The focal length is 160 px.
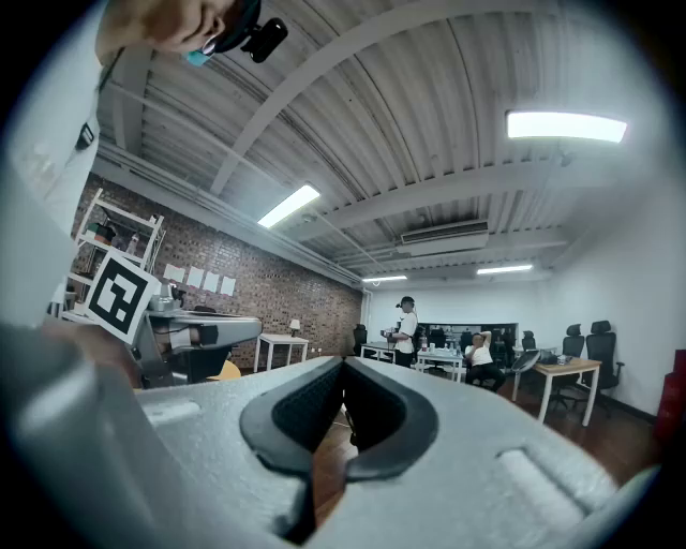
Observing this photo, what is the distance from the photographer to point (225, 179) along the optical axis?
1.60 metres

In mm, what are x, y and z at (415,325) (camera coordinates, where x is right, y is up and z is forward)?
(946, -680, 2048)

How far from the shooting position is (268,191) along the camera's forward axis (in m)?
2.16

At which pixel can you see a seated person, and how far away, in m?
(474,355), 2.254 m

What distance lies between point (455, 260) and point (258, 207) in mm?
4685

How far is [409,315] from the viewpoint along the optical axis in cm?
211.2

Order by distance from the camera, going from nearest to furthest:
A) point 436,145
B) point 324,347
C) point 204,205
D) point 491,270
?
point 436,145 → point 204,205 → point 491,270 → point 324,347

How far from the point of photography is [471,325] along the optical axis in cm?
375.0

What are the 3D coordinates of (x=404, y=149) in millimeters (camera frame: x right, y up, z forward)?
(631, 1352, 1418)

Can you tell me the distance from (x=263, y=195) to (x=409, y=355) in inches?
127.37

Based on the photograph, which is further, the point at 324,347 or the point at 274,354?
the point at 324,347

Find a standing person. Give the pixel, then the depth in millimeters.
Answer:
(407, 328), 2031 millimeters

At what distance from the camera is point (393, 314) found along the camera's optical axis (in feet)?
16.67

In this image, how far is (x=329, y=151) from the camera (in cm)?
158.3

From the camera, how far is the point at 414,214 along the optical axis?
8.072 feet

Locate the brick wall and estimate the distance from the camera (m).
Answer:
(257,290), 2.784 m

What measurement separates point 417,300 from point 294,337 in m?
3.73

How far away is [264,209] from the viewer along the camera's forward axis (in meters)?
2.60

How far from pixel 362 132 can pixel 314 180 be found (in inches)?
36.55

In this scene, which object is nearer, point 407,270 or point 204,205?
point 204,205
